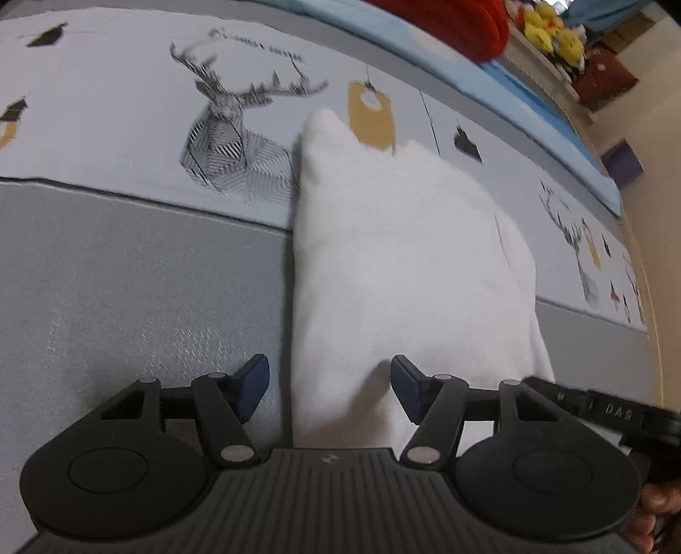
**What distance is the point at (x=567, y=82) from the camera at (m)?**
From the lens, the point at (x=567, y=82) is about 0.927 metres away.

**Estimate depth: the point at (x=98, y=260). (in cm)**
Looking through the camera, the point at (x=98, y=260) is about 16.2 centimetres away.

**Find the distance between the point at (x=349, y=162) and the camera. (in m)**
The point at (x=349, y=162) sits 0.212 metres from the camera.

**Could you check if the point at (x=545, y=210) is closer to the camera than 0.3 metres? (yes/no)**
No

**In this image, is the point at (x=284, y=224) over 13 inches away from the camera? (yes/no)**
No

